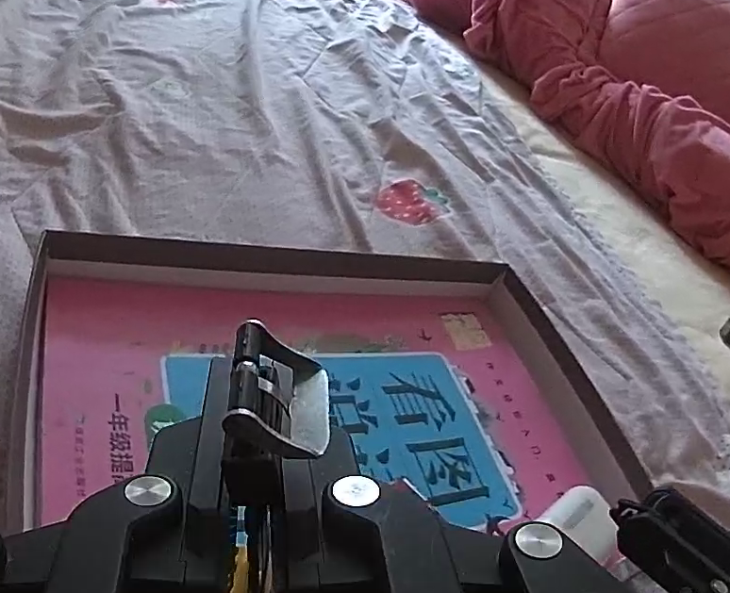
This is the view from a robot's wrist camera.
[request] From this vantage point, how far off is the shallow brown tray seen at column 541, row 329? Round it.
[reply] About 37 centimeters.
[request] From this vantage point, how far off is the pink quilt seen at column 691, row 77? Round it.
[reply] About 81 centimeters.
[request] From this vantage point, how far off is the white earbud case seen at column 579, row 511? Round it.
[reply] About 27 centimeters.
